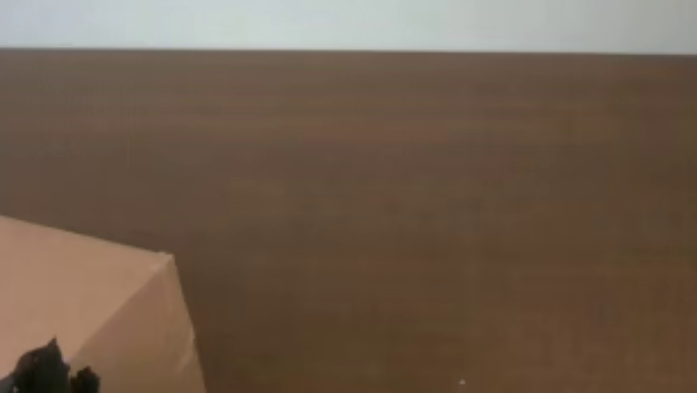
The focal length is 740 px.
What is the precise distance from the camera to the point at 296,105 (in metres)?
0.544

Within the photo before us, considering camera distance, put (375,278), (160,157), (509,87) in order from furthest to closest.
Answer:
(509,87) > (160,157) > (375,278)

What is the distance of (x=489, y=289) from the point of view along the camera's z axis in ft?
1.198

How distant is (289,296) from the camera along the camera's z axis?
0.374 metres

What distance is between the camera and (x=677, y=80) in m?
0.545

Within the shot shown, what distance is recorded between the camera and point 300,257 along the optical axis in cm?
39.7

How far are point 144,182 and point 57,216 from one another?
51 millimetres

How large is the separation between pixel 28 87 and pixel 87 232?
0.219 m

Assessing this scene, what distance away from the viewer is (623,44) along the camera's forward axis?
59.0cm

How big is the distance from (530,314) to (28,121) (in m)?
0.384

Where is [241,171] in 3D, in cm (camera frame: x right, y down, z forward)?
(-6.5, -1.7, 47.3)

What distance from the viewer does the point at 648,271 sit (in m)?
0.367

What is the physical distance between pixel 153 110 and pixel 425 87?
200 millimetres

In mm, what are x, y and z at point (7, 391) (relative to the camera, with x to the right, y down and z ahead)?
(-37, 21, 89)

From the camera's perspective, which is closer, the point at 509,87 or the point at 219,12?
the point at 509,87

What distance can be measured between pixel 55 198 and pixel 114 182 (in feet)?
0.110

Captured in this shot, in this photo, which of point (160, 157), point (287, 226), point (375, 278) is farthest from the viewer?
point (160, 157)

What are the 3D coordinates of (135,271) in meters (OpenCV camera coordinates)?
(-0.063, 0.022, 0.234)

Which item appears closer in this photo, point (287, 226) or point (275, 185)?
point (287, 226)

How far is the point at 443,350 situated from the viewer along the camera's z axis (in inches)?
13.19

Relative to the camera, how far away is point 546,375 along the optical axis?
0.319 m

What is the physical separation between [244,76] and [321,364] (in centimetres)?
31.4

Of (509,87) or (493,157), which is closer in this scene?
(493,157)
